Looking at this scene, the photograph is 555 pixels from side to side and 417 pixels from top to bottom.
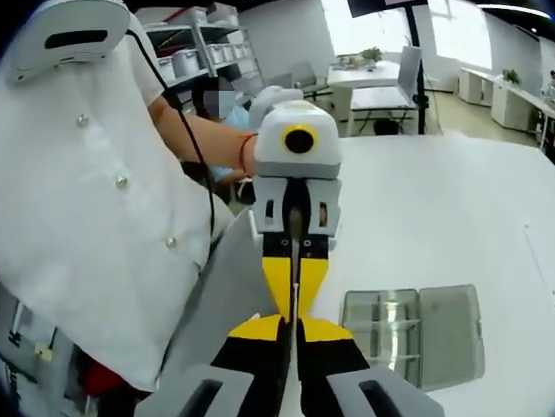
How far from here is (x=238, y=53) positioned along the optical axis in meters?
2.279

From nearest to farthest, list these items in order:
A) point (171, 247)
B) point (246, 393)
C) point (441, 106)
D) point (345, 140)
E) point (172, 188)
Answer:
point (246, 393)
point (171, 247)
point (172, 188)
point (345, 140)
point (441, 106)

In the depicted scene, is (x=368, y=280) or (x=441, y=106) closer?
(x=368, y=280)

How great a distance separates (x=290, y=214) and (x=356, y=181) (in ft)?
1.362

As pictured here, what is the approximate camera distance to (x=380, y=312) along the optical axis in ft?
0.942

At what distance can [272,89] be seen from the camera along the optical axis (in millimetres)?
180

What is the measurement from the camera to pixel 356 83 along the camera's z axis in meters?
1.707

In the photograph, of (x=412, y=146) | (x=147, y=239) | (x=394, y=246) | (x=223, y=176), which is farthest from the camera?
(x=223, y=176)

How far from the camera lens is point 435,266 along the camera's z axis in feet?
1.001

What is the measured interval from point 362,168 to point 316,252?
510 millimetres

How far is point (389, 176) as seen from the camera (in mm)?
527

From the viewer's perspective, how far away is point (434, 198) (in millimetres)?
420

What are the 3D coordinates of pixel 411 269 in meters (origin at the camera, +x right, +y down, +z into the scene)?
(0.247, 0.110, 0.322)

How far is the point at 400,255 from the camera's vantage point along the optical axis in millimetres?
352

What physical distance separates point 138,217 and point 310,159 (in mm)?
174

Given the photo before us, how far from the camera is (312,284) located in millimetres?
142

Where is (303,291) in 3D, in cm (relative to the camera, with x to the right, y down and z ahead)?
(1.8, 5.7, 13.8)

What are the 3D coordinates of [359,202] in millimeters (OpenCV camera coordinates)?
(200, -16, 490)

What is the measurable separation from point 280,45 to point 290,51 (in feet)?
0.760

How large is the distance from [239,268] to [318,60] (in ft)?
14.480

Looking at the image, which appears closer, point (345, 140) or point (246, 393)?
point (246, 393)

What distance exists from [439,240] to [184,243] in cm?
45.5

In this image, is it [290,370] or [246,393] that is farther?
[290,370]
